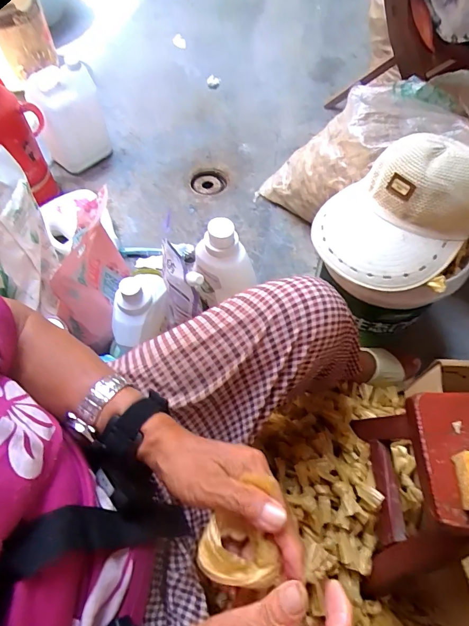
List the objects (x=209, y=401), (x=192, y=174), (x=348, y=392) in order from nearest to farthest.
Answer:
(x=209, y=401) → (x=348, y=392) → (x=192, y=174)

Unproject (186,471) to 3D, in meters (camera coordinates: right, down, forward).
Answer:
(-0.036, 0.116, 0.294)

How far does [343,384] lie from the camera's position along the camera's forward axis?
0.700 meters

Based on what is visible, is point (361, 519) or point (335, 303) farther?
point (361, 519)

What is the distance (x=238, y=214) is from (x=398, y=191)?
1.694 ft

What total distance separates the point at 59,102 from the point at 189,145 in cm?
43.1

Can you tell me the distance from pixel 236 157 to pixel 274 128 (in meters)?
0.142

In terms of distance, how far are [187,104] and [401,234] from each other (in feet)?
3.435

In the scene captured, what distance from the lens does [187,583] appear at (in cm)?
38.6

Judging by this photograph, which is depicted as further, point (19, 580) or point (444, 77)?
point (444, 77)

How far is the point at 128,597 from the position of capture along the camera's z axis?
32.4cm

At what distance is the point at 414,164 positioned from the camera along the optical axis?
1.992 ft

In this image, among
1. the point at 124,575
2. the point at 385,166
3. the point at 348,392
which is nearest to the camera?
the point at 124,575

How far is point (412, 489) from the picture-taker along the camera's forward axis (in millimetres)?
588

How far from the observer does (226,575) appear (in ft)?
0.875

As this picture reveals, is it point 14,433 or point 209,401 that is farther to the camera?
point 209,401

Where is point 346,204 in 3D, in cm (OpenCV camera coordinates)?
(19.4, -18.7, 69.3)

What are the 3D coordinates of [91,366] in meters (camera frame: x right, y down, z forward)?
(-0.129, 0.048, 0.361)

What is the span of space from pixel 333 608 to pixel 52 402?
261 mm

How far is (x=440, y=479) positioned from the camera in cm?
34.5

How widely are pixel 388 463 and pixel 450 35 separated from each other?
34.15 inches

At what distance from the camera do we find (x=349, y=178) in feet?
2.771

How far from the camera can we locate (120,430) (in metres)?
0.328
